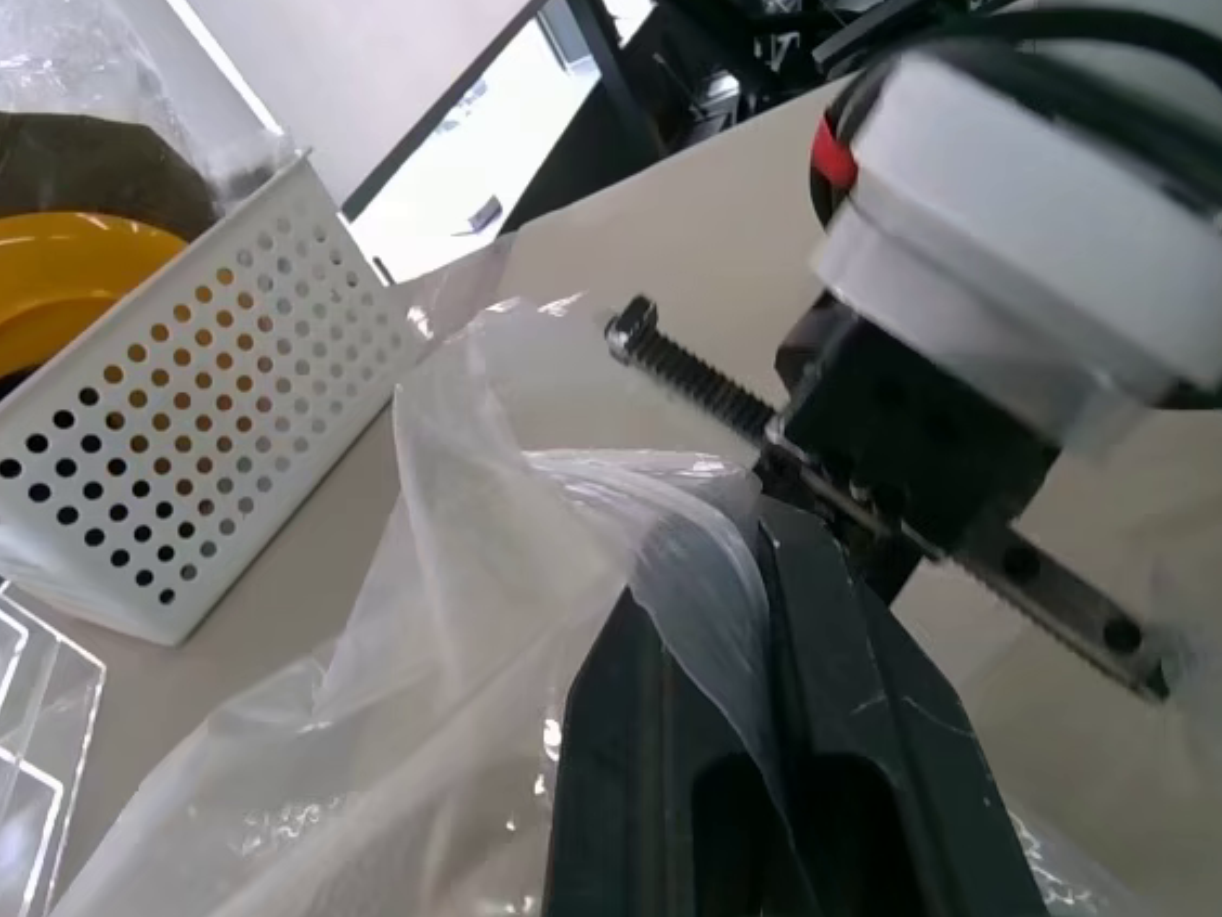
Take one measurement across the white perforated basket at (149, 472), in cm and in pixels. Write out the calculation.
Physical size ≈ 24.7 cm
Endpoints: (20, 582), (375, 280)
Size in the image = √((375 − 20)² + (582 − 280)²) = 466 px
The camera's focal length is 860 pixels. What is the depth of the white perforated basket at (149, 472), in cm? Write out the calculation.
Depth = focal length × physical size / size in the image = 860 × 24.7 / 466 = 45.6 cm
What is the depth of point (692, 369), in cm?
15.1
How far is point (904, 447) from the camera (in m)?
0.12
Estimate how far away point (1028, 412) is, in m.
0.11
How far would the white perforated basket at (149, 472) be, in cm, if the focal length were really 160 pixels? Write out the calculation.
Depth = focal length × physical size / size in the image = 160 × 24.7 / 466 = 8.5 cm
